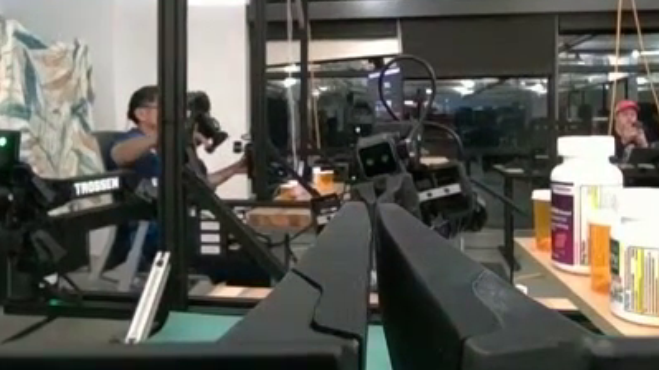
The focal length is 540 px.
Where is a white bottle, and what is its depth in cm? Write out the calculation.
Pixel: (585, 177)
Endpoints: (586, 136), (586, 273)
Size in the image = 273 − 136 = 137 px
Real size ≈ 13.3 cm
Distance = focal length × real size ÷ size in the image = 540 × 13.3 ÷ 137 = 52.4 cm
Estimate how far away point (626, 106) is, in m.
4.184
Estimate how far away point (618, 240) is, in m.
0.393
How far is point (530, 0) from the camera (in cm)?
417.2
